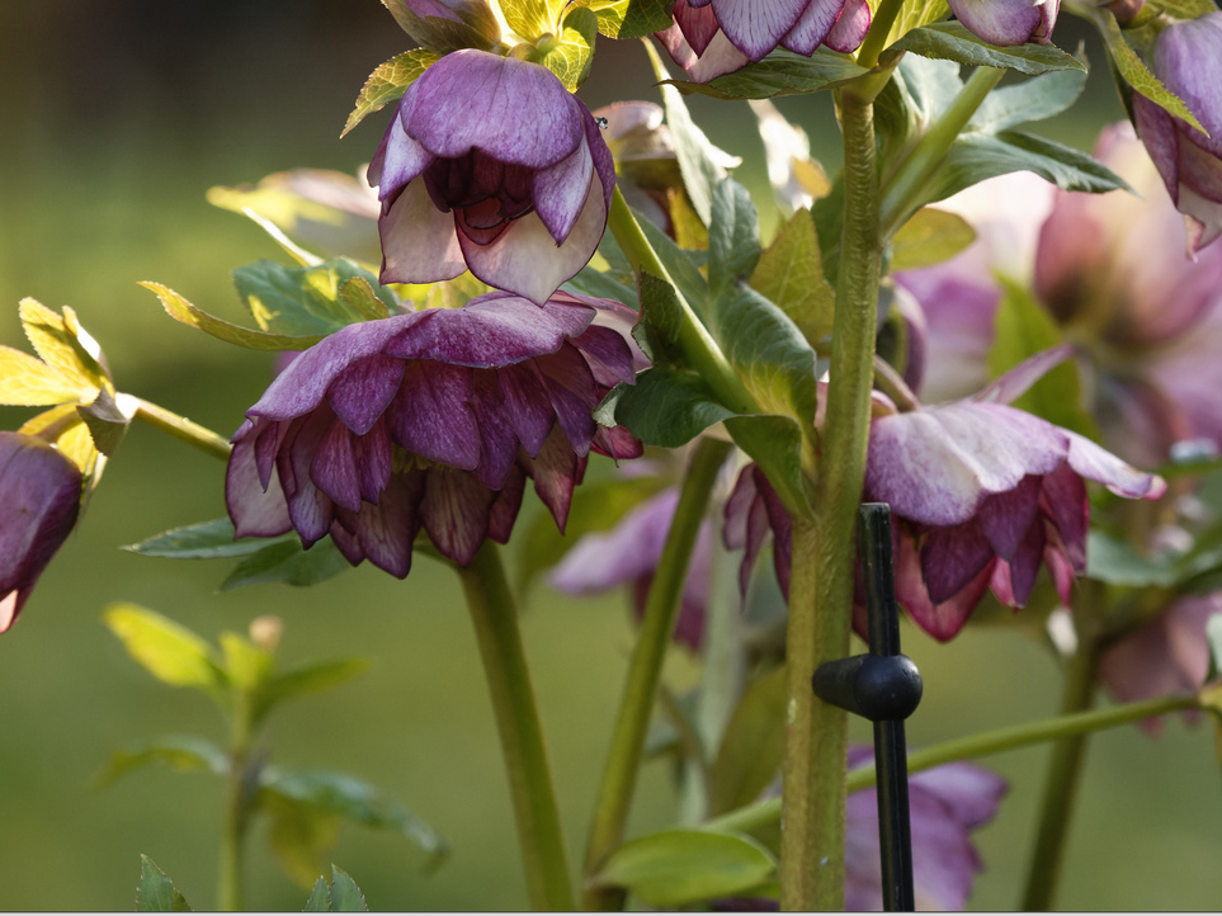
Input: the thick green stem at pixel column 829, row 538 how wide
Use cm. Reply in plain English.
Output: 0.9 cm
Input: What's the distance to the thick green stem at pixel column 829, row 538 from the camera position (cm)? Reply in plain English.
Output: Around 35.8 cm.
Input: Give the depth of the black plant support stake relative to the camera. Use cm. Reply in plain English.
Output: Around 34.6 cm.
